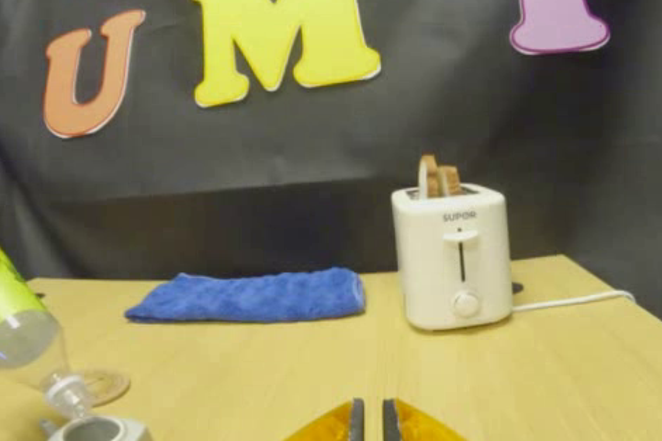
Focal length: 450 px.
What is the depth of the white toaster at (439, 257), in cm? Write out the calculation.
Real size ≈ 12.5 cm
Edges: (398, 261), (510, 251)
Size in the image = √((510 - 398)² + (261 - 251)²) = 112 px
Depth = focal length · real size / size in the image = 450 · 12.5 / 112 = 50.2 cm
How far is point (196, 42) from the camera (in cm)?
75.2
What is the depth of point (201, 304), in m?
0.591
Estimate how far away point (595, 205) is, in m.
0.656
